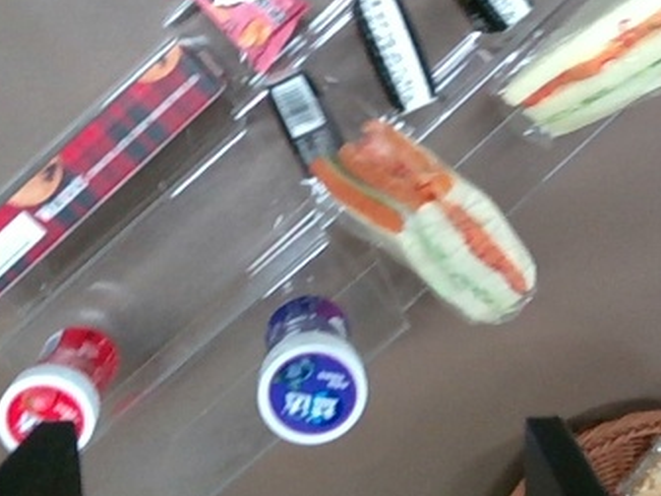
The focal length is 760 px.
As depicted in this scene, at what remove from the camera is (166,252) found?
59.9 centimetres

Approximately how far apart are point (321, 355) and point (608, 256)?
33.6cm

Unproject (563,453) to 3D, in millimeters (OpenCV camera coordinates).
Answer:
(37, 32, 123)

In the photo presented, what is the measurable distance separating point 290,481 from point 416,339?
161 mm

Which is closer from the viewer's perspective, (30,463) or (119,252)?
(30,463)

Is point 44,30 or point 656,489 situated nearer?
point 44,30

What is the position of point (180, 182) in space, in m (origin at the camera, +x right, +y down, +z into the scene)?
(-0.115, -0.051, 0.582)

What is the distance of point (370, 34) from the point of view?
433 mm

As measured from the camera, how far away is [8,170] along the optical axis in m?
0.584

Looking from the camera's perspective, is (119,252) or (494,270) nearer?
(494,270)

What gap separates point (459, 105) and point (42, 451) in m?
0.497

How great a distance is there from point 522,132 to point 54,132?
36.4 cm

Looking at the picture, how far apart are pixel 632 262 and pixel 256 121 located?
0.331m

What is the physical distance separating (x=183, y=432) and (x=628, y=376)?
37.6cm

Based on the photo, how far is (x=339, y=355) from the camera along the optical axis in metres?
0.392

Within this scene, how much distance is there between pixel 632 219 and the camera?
2.029 feet

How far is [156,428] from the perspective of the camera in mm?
640

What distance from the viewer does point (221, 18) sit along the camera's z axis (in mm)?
500

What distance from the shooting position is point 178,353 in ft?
2.037

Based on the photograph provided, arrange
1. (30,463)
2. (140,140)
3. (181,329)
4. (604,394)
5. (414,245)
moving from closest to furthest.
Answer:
(30,463)
(414,245)
(140,140)
(181,329)
(604,394)

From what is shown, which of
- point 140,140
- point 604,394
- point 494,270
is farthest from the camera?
point 604,394

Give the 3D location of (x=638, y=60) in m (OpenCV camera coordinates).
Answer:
(0.159, -0.097, 0.378)

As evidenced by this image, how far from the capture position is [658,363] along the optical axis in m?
0.652
